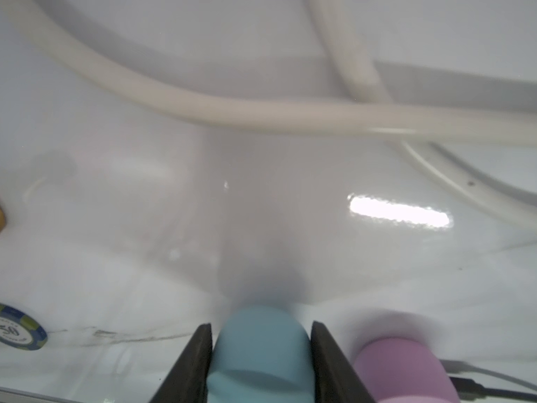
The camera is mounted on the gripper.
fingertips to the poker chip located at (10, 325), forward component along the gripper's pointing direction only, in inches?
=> 1.3 in.
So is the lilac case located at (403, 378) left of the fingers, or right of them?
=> Right.
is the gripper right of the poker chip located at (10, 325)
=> Yes.
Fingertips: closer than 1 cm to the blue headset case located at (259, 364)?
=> No.
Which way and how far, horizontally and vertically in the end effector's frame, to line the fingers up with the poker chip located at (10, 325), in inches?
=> Left by 6.0 in and down by 1.4 in.
